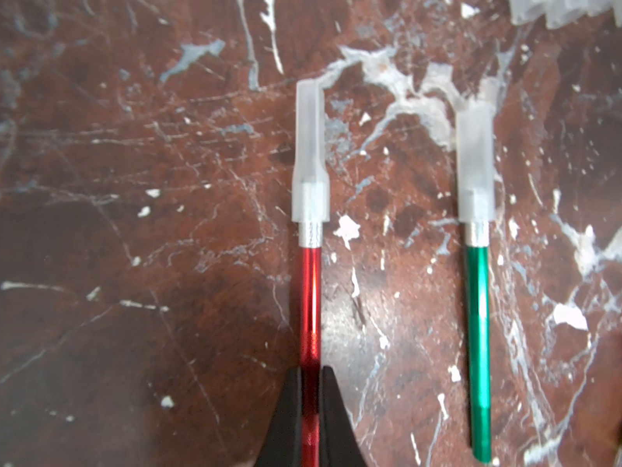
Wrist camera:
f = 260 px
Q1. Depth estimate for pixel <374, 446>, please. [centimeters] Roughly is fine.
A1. about 11 cm

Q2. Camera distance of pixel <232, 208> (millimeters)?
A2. about 87 mm

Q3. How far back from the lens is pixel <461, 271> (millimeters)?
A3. about 114 mm

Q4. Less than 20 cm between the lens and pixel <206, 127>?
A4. yes

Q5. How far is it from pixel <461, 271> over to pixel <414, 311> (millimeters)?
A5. about 27 mm

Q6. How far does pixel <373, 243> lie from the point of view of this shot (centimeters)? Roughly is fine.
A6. about 10 cm

